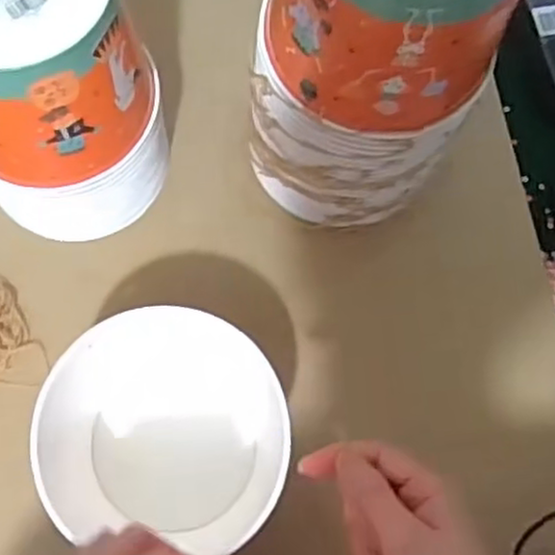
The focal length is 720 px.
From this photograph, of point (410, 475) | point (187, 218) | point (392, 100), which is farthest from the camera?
point (187, 218)

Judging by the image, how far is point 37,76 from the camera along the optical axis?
414mm

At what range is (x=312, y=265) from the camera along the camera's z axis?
2.192 feet

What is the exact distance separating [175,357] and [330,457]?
144 mm

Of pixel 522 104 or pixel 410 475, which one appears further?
pixel 522 104

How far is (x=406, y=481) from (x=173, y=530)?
246 millimetres

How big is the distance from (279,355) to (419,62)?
293mm

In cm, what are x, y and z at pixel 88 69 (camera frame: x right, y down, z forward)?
(-11.8, -13.0, 43.3)

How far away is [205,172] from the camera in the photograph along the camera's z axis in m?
0.684

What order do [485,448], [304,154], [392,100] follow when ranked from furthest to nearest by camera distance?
[485,448]
[304,154]
[392,100]

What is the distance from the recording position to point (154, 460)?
57.9 centimetres

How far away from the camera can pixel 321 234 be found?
0.664 meters

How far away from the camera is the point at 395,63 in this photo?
41.5 cm

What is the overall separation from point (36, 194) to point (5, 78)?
0.539 feet

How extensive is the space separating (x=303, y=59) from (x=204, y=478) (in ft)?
1.084

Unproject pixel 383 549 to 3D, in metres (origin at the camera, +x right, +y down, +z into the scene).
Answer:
(0.052, 0.135, 0.377)

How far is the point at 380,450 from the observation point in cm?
40.4

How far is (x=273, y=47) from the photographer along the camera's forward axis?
1.584 feet

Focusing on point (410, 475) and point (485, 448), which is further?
point (485, 448)

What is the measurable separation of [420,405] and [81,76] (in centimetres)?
39.5

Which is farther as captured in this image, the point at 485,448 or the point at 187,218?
the point at 187,218

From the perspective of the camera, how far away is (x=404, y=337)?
2.124 feet

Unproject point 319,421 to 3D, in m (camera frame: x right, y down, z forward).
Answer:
(0.033, 0.118, 0.608)
